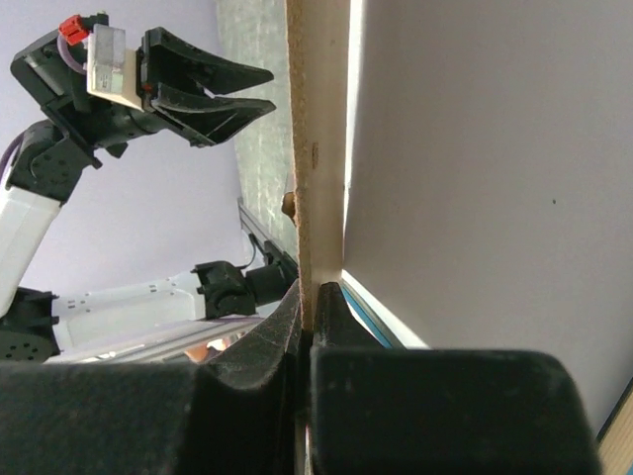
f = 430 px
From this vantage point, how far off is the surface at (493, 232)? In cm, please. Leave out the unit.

27.5

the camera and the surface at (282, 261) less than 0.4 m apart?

No

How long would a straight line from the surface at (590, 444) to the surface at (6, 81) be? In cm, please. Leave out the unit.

91.0

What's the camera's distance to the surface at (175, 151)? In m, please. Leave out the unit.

0.865

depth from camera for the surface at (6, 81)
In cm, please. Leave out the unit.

71.9

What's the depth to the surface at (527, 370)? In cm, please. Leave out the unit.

3.3

